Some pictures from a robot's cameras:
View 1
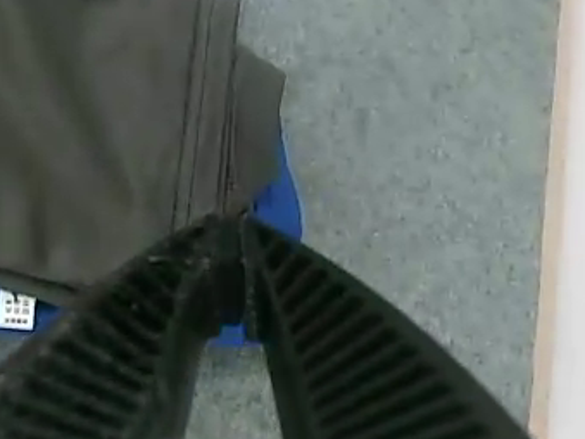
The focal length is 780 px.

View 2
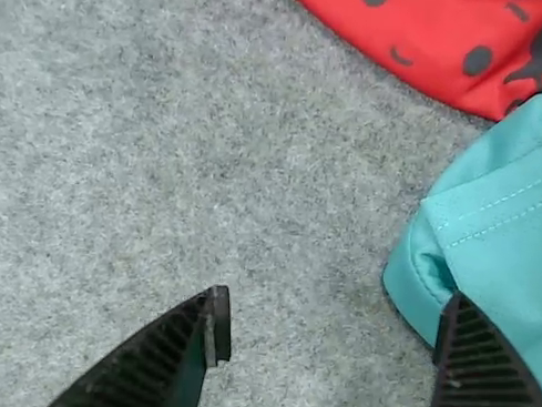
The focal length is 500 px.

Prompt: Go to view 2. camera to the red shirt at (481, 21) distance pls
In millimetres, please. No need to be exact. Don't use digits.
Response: One hundred sixty-seven millimetres.

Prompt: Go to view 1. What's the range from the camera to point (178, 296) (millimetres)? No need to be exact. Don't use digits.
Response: One hundred twelve millimetres.

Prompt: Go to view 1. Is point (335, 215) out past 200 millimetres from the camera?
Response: Yes.

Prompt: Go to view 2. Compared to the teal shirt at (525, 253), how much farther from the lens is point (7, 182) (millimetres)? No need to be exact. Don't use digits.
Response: Forty millimetres.

